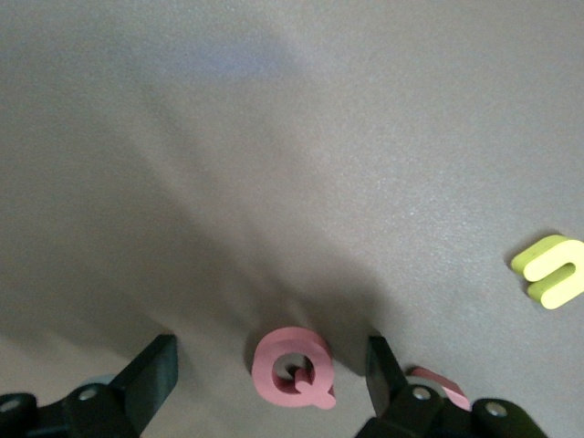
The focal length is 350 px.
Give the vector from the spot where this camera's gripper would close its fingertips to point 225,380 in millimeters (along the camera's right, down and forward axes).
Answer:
(-19, 3, -17)

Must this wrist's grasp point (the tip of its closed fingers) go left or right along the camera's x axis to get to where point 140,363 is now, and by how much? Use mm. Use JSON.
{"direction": "left", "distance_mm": 44}

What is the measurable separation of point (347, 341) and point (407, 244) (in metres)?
0.05

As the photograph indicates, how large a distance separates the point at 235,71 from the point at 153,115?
0.106 feet

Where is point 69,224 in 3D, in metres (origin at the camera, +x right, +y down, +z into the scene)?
(-0.084, 0.001, 0.130)

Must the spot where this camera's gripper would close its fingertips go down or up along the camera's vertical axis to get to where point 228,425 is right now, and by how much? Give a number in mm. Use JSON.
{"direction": "down", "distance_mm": 26}

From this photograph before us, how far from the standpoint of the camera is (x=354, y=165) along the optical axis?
0.420 ft

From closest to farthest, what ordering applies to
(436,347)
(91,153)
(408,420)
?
(408,420), (91,153), (436,347)

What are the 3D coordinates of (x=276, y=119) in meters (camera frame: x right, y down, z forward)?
(-0.007, -0.036, 0.124)

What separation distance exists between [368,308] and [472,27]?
0.11m

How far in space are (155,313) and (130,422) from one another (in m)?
0.06

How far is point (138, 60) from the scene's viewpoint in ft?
0.39

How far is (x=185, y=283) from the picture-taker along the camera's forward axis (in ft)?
0.45

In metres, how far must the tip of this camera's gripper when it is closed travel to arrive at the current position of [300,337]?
0.04

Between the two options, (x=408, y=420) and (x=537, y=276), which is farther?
(x=537, y=276)

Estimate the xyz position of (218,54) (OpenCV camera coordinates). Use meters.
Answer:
(-0.026, -0.057, 0.118)

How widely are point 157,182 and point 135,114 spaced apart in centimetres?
2.4

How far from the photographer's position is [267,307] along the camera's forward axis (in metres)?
0.14

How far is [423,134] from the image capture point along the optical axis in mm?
126

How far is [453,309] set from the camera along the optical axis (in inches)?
5.61

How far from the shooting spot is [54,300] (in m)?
0.14

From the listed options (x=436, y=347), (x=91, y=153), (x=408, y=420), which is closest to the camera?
(x=408, y=420)

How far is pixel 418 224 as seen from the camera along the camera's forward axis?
134 millimetres

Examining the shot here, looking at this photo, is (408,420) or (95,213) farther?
(95,213)

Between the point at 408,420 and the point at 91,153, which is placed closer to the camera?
the point at 408,420

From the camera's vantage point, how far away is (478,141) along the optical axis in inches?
5.01
